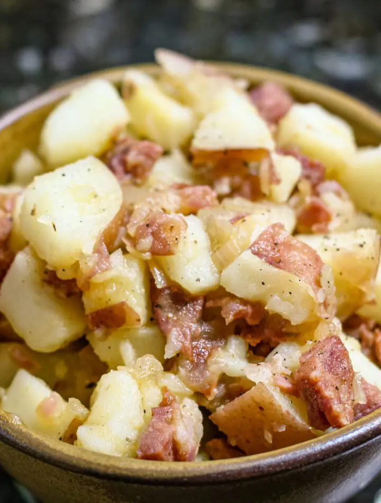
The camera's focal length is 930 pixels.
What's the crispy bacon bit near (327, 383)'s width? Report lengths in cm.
1.5 centimetres

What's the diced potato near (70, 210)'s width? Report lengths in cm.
2.5 centimetres

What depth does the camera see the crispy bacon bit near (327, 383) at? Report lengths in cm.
25.0 centimetres

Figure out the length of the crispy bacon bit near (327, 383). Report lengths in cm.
2.4 centimetres

